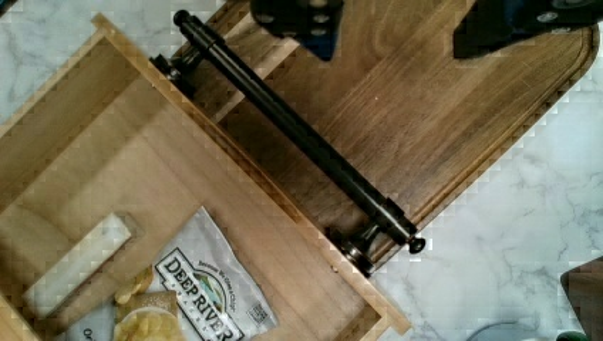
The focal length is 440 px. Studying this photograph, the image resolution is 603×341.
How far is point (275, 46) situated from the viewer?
1.528 feet

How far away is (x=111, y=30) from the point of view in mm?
376

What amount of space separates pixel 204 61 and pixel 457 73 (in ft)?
0.864

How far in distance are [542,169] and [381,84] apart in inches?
7.06

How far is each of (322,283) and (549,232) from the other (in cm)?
22.7

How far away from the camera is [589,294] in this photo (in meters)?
0.397

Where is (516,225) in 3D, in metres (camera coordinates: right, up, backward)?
(0.205, -0.059, -0.433)

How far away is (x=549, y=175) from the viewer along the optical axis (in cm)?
43.4

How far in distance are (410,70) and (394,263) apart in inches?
7.75

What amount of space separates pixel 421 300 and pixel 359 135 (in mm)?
175

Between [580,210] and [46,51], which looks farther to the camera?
[46,51]

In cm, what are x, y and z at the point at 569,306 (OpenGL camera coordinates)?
(24.9, -13.4, -41.9)

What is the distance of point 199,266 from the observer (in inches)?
16.02

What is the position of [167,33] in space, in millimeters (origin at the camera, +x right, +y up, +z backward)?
(-156, 146, -486)

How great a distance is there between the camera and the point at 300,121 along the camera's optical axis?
384mm

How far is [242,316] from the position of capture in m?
0.399

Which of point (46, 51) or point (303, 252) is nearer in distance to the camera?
point (303, 252)

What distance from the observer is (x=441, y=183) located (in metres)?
0.433

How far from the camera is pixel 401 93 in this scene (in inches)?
17.59

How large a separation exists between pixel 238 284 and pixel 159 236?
99 millimetres
